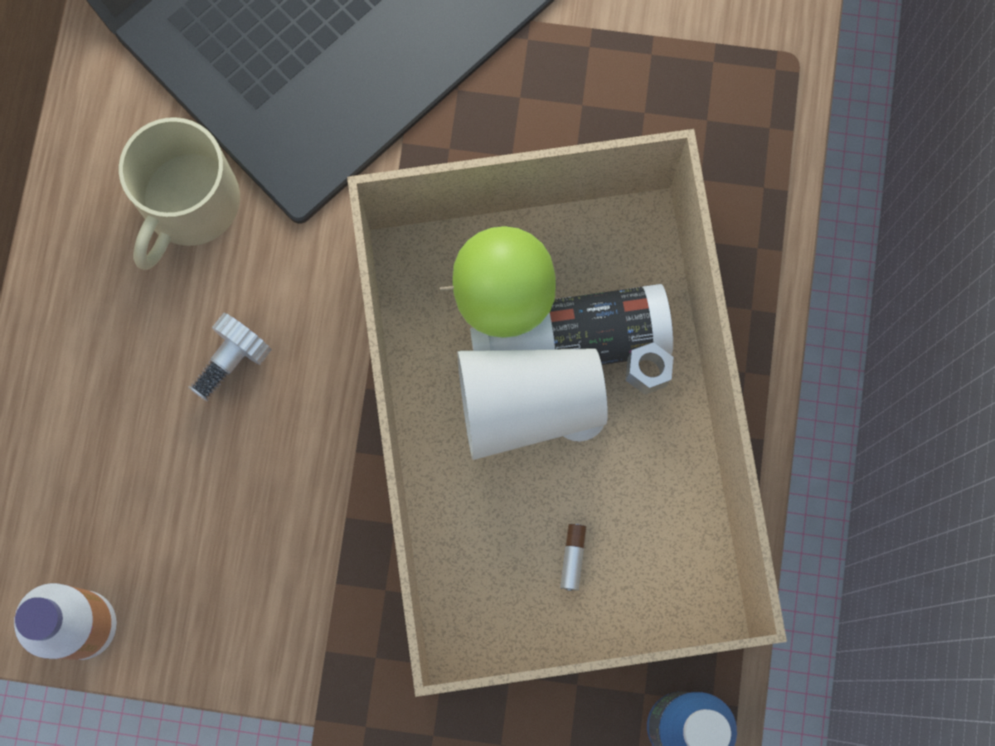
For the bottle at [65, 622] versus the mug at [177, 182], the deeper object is the mug.
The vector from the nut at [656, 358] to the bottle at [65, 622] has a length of 0.476 meters.
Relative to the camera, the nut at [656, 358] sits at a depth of 1.156 meters.
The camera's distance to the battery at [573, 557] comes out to 1.162 meters.
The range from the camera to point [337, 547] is 1.184 meters.
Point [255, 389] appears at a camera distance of 1.210 meters.
